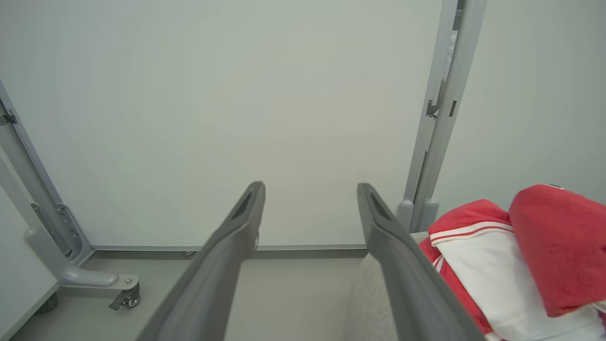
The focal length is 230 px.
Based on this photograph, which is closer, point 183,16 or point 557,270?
point 557,270

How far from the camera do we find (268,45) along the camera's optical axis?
46.0cm

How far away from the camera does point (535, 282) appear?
17.3 centimetres

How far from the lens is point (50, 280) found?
553mm

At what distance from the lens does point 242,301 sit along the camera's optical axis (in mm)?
620

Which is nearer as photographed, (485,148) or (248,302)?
(485,148)

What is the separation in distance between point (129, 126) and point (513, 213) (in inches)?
27.65

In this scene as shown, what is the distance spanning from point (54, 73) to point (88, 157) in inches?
8.01

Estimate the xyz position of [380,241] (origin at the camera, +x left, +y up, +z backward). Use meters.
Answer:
(-0.027, -0.025, -0.079)

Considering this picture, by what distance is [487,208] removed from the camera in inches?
10.72

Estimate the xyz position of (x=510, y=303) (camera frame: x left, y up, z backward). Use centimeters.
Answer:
(-17.9, -11.5, -19.1)

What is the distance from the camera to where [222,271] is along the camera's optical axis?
6.9 cm

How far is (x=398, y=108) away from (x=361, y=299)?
15.62 inches

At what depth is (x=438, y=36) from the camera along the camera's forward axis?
457 mm

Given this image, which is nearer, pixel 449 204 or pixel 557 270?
pixel 557 270

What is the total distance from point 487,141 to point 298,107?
46.4cm

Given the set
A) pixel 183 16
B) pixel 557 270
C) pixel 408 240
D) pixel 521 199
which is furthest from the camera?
pixel 183 16

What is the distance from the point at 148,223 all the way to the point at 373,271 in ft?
2.087

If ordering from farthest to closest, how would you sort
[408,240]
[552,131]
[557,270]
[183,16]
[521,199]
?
[552,131], [183,16], [521,199], [557,270], [408,240]

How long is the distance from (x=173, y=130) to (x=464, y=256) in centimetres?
58.9

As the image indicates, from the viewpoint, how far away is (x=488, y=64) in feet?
1.561

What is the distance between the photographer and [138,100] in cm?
50.5

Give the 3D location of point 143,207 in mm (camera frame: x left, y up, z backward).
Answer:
(441, -104, -634)
